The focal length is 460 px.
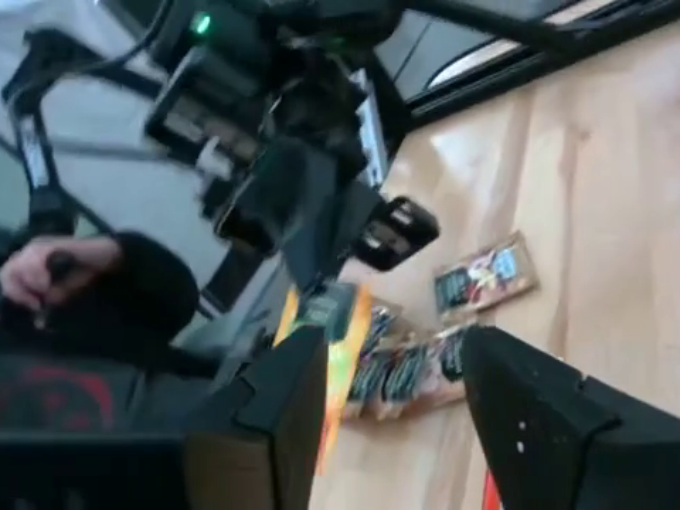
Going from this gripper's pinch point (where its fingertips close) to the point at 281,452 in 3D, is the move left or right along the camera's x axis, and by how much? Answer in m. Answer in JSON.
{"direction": "left", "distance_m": 0.021}

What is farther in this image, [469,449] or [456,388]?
[456,388]

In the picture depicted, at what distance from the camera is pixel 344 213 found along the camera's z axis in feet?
0.796

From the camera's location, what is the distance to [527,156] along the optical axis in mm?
421

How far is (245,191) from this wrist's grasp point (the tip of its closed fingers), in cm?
16.4

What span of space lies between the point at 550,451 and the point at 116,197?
7.219ft

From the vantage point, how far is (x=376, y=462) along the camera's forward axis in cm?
28.5

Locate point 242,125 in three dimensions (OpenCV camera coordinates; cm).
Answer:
(-5.1, -6.9, 24.5)

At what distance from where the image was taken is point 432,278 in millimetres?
381

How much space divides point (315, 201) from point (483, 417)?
0.159m

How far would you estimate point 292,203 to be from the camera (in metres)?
0.242

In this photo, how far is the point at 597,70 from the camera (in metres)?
0.451

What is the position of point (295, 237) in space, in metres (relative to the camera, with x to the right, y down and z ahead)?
(-0.022, -0.009, 0.230)

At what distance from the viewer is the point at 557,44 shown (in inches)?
19.20

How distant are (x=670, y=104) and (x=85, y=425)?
0.732m

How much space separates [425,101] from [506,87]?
11.7cm

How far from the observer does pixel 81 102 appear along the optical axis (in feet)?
5.871

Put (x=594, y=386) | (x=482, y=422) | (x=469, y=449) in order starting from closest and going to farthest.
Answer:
(x=594, y=386)
(x=482, y=422)
(x=469, y=449)

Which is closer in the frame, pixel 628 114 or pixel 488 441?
pixel 488 441

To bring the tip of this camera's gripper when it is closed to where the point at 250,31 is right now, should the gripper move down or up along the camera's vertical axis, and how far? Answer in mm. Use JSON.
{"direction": "up", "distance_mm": 154}

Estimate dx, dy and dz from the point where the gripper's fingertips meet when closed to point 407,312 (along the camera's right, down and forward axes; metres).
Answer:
(0.041, 0.027, 0.260)

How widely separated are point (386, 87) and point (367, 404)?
430 millimetres

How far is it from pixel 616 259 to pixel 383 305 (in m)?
0.173

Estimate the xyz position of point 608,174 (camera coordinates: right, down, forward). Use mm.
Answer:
(202, -60, 340)

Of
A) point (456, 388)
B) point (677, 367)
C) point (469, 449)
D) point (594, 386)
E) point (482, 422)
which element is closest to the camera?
point (594, 386)

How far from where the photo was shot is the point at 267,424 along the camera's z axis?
6.1 centimetres

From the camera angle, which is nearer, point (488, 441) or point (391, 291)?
point (488, 441)
